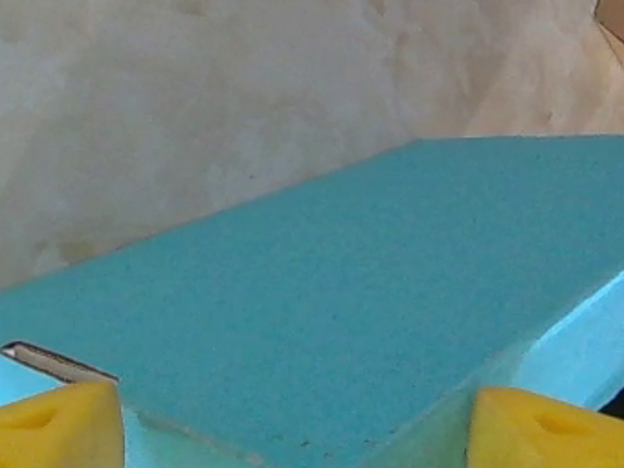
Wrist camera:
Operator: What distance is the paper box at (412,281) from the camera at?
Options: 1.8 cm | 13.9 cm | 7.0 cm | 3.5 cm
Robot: 13.9 cm
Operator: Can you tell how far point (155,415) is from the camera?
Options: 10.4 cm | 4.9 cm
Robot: 10.4 cm
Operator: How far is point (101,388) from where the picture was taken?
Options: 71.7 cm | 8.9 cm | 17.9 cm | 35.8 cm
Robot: 8.9 cm
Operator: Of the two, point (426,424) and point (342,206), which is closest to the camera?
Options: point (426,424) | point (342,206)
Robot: point (426,424)
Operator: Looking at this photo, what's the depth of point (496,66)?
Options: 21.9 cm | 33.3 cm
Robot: 33.3 cm
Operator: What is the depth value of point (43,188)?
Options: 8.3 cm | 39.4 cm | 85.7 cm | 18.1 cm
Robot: 18.1 cm
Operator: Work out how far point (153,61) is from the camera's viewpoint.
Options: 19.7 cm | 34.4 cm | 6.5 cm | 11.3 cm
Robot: 19.7 cm
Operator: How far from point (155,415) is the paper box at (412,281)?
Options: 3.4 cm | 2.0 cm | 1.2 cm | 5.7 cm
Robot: 5.7 cm
